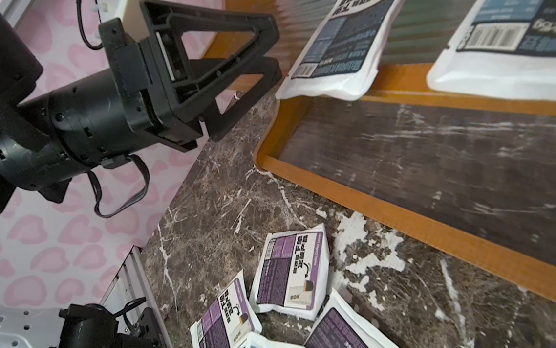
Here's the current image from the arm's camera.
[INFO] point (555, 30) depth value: 128 mm
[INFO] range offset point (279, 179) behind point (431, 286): 214 mm
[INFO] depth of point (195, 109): 204 mm
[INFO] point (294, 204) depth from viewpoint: 443 mm
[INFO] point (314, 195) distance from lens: 425 mm
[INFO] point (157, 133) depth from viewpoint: 221 mm
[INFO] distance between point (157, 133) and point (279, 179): 284 mm
